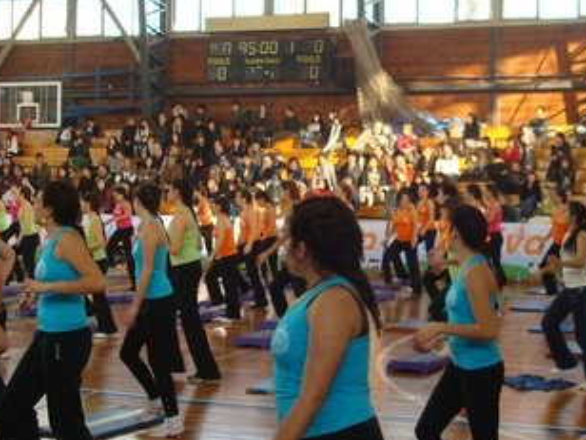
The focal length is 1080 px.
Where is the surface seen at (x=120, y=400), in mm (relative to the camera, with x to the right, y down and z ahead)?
(-1355, 1426, 8729)

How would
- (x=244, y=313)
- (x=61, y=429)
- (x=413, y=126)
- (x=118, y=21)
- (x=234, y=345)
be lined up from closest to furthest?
(x=61, y=429)
(x=234, y=345)
(x=244, y=313)
(x=413, y=126)
(x=118, y=21)

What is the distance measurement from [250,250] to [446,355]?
13.9 ft

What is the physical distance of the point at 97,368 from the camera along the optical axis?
1021 cm

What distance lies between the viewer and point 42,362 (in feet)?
18.6

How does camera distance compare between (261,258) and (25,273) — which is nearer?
(261,258)

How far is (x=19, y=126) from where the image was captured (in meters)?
29.5

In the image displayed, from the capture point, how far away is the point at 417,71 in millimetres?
26357

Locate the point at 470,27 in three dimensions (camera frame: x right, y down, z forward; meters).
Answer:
(4.32, -4.67, 25.87)

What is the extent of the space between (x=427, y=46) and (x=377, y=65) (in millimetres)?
1979

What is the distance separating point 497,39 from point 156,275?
19.6 m

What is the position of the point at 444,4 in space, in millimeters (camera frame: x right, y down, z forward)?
(3733, -5312, 26342)

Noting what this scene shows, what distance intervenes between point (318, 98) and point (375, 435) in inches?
968

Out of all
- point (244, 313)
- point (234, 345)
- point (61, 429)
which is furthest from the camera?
point (244, 313)

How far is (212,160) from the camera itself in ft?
81.7

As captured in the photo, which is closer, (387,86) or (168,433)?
(168,433)

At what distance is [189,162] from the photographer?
24.5 m

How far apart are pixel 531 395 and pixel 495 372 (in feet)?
12.7

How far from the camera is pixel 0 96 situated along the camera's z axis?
29.6m

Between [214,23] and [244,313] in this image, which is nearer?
[244,313]

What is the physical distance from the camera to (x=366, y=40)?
82.2 ft

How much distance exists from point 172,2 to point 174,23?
0.55 metres

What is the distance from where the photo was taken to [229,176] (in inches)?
886
